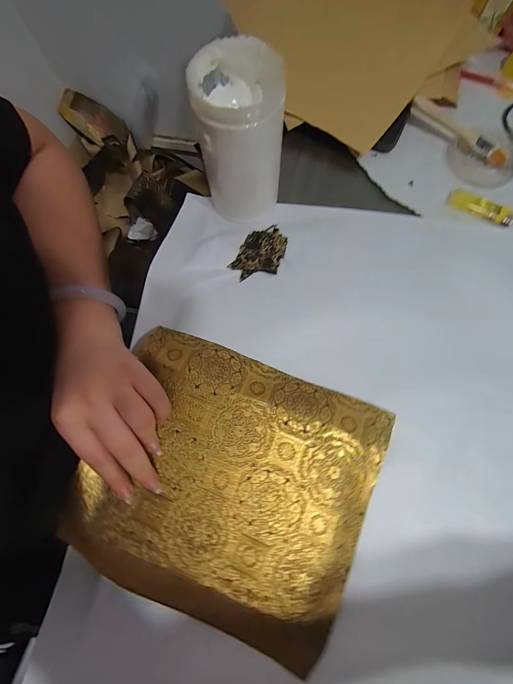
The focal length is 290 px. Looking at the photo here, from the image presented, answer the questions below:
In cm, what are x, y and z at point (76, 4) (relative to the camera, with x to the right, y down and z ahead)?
(-41.0, -77.0, 64.6)

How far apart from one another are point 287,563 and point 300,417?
0.123m

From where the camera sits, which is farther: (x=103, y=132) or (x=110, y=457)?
(x=103, y=132)

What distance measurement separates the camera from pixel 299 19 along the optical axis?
1.828ft

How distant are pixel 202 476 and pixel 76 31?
107.0cm

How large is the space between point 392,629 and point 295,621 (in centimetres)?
9.1

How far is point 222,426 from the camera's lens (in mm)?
280

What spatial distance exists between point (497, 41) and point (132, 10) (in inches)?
26.31

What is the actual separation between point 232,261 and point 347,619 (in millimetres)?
368

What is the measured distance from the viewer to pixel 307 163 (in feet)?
1.395

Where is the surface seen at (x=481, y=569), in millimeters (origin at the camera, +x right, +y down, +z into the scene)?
(203, 206, 264)

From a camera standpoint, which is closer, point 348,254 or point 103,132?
point 348,254

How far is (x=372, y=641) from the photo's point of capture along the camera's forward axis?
253 millimetres

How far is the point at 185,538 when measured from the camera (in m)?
0.256

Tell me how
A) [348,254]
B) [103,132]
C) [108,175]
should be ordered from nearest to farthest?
[348,254], [103,132], [108,175]

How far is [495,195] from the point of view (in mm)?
363

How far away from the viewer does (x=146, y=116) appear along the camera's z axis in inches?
30.88

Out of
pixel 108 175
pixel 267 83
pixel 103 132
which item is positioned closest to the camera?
pixel 267 83

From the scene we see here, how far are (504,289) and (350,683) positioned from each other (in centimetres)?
40.0

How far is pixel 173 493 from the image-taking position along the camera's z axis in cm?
26.6

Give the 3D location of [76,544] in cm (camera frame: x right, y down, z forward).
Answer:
(-16.9, 19.0, 26.9)

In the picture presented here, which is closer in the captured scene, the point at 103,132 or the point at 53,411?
the point at 53,411

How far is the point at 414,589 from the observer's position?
26.4 centimetres
